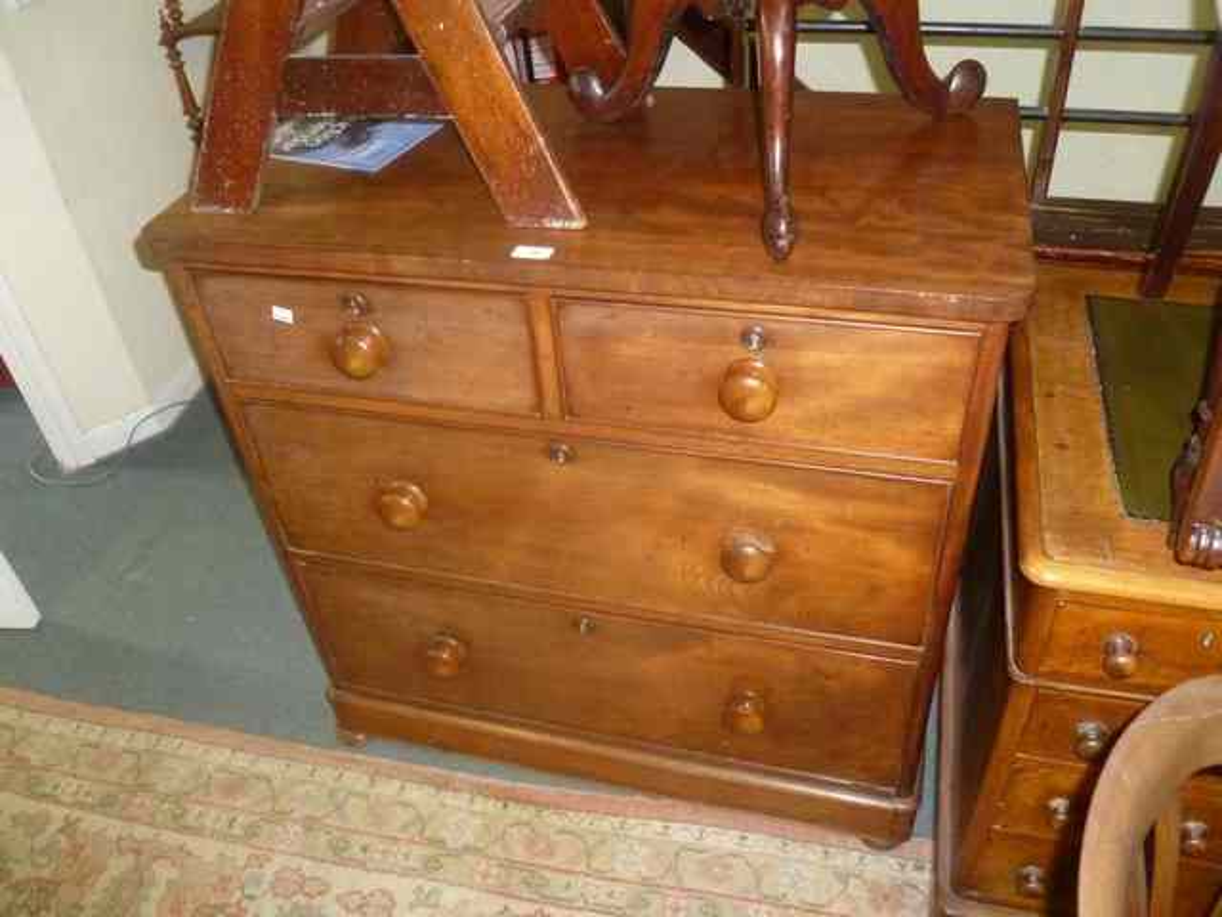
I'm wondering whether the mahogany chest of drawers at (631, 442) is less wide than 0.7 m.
Nope.
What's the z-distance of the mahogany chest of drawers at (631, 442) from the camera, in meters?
1.82 m.
